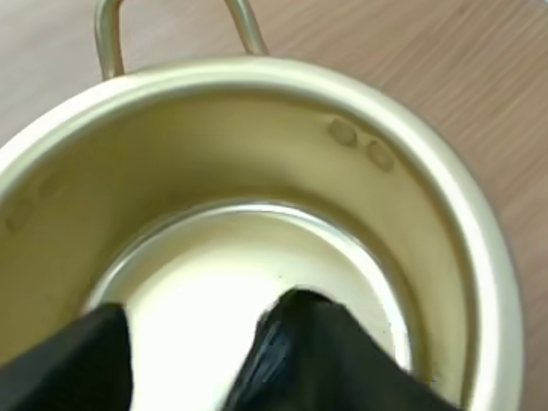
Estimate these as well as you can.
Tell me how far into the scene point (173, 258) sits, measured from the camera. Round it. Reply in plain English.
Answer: The range from the camera to point (173, 258) is 23 cm.
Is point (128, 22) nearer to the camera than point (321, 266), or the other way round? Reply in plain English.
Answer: Of point (321, 266) and point (128, 22), the shallower in depth is point (321, 266).
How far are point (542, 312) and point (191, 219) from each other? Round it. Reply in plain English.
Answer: The vector from point (542, 312) to point (191, 219) has a length of 13 cm.
